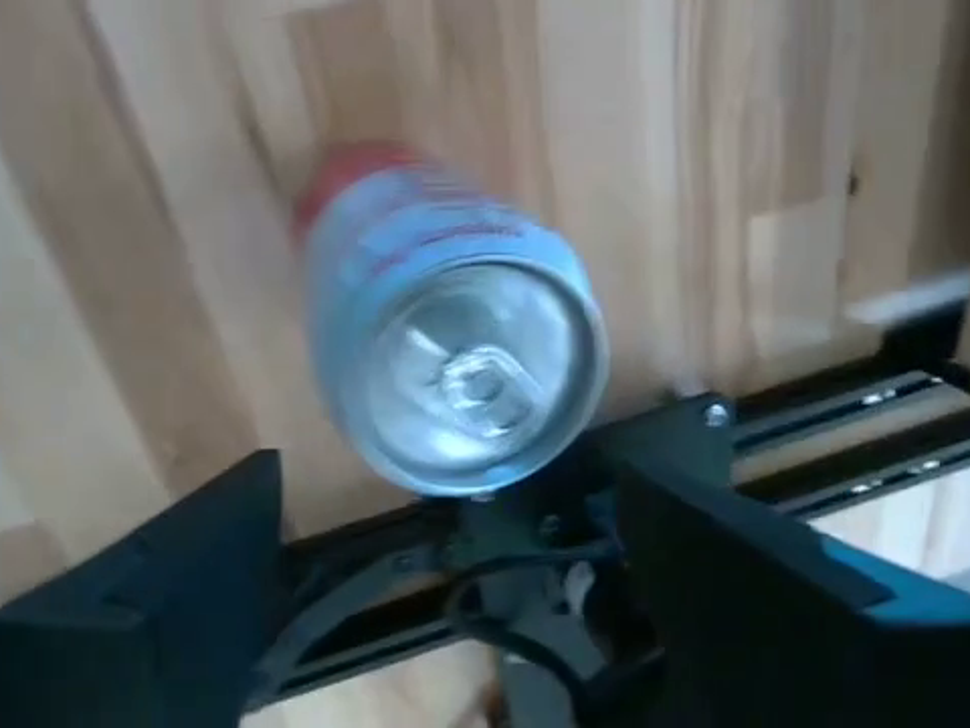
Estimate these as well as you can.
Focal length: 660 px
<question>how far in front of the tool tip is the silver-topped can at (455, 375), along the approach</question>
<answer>29mm</answer>
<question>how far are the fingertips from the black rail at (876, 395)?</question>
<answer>290mm</answer>
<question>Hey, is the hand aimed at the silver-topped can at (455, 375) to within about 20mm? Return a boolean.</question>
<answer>true</answer>
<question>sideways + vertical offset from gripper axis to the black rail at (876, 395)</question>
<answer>right by 212mm, down by 65mm</answer>
